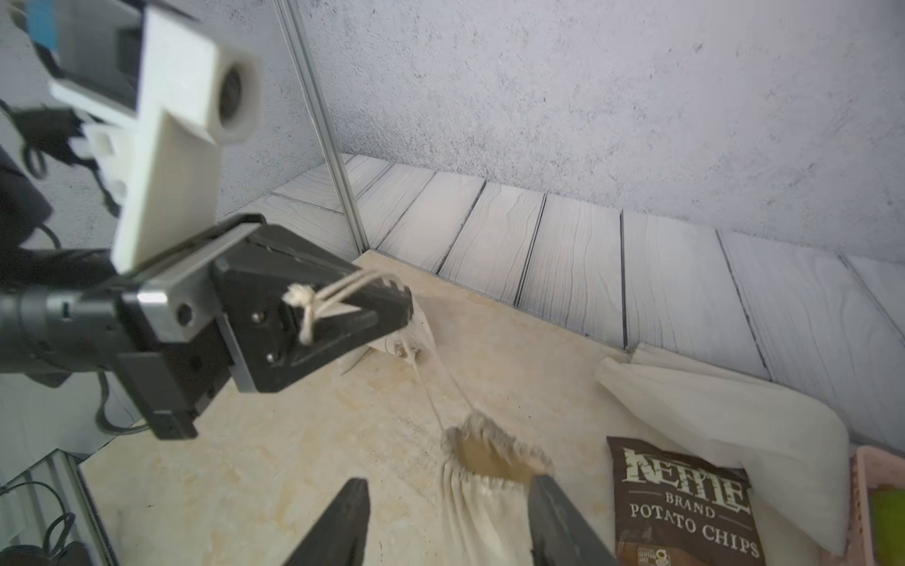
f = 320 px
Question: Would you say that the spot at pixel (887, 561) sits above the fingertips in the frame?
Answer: No.

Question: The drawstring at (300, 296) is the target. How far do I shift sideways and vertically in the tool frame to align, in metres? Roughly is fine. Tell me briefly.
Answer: Move 0.06 m to the left and 0.03 m up.

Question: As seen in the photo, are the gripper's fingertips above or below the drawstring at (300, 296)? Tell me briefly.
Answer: The gripper's fingertips appear below the drawstring at (300, 296) in the photo.

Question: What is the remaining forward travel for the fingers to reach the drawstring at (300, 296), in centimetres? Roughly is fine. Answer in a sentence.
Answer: Measured along the approach axis, the fingertips are short of the drawstring at (300, 296) by 5 cm.

